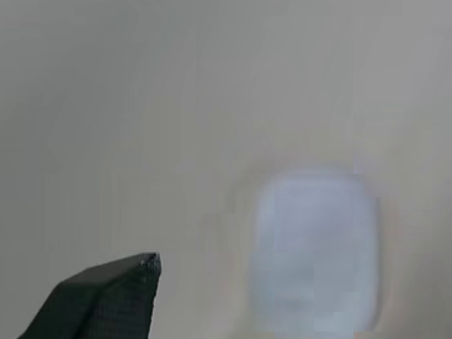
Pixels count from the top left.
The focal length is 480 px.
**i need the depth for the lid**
13 centimeters.

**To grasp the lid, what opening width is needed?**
3 centimeters.

